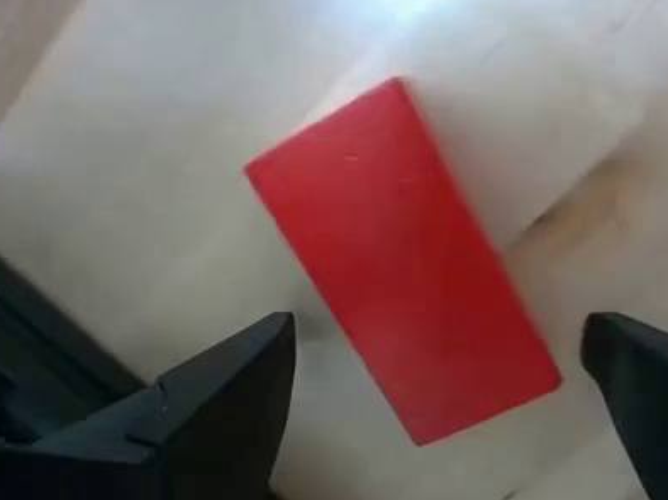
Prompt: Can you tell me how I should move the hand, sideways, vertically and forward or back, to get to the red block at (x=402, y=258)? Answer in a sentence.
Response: My fingers reach the red block at (x=402, y=258) once I move 0.008 m to the left, 0.022 m up and 0.013 m back.

